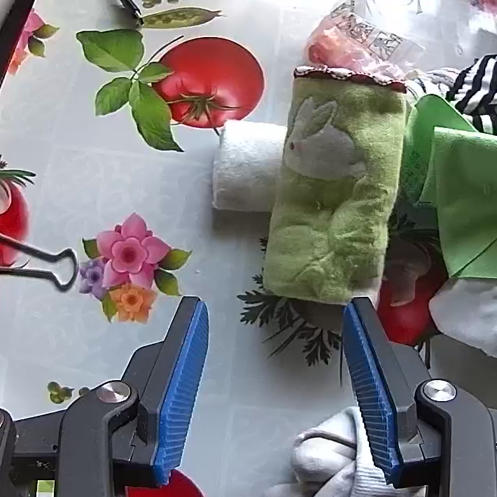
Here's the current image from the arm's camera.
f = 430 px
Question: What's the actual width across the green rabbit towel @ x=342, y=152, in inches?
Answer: I'd estimate 2.2 inches.

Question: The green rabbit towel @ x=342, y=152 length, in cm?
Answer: 10.5 centimeters, roughly.

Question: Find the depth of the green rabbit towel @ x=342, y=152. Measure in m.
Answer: 0.192 meters, roughly.

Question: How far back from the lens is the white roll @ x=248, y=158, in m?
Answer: About 0.222 meters from the camera.

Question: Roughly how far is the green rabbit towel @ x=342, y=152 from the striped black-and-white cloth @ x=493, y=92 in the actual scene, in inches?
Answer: 3.9 inches

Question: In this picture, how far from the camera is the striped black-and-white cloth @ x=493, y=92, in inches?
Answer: 8.3 inches from the camera.

